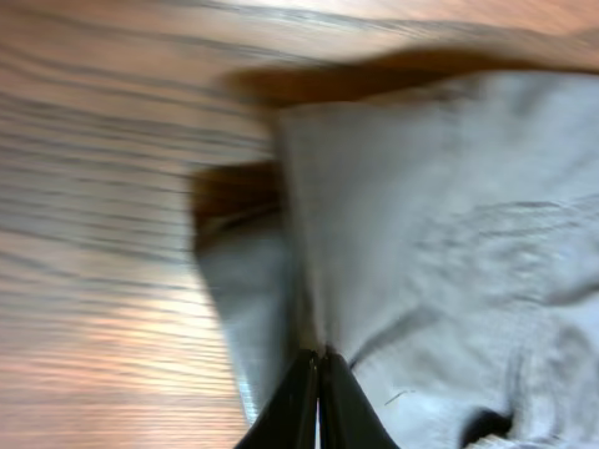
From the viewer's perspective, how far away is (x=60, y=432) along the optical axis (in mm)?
172

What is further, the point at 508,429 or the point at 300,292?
the point at 508,429

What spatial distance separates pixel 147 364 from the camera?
160mm

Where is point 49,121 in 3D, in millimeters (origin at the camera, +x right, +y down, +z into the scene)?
(-62, -26, 104)

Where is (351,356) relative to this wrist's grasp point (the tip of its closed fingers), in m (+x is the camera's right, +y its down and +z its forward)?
(0.018, 0.023, 0.079)

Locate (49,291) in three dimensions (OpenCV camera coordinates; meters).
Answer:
(-0.079, 0.021, 0.132)

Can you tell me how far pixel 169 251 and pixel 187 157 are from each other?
1.32 inches

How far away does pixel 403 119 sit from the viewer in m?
0.123

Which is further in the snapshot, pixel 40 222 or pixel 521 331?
pixel 521 331

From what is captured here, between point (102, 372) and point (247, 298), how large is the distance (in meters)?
0.065

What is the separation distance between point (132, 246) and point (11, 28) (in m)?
0.064

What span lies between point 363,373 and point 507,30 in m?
0.145

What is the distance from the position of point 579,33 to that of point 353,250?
0.099m

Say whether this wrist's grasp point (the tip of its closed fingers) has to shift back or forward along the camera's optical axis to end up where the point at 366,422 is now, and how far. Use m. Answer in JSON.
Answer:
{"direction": "back", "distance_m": 0.034}

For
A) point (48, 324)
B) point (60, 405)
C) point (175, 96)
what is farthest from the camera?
point (60, 405)

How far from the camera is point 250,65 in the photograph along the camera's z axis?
10.6cm

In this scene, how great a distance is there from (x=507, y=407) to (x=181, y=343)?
0.179 metres

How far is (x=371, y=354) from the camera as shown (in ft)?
0.580

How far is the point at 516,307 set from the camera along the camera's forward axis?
180 mm

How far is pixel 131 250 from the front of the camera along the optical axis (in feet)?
0.426

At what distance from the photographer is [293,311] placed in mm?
153

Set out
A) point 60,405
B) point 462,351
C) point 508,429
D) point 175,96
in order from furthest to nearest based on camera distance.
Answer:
point 508,429 > point 462,351 > point 60,405 > point 175,96

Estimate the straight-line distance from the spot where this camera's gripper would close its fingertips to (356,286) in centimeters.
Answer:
6.4

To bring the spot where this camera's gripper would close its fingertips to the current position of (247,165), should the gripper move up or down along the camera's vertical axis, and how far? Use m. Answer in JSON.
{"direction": "up", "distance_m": 0.052}

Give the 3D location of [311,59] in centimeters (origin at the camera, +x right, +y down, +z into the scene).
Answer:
(0.3, -4.4, 10.8)

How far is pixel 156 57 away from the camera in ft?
0.331

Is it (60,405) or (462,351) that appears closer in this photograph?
(60,405)
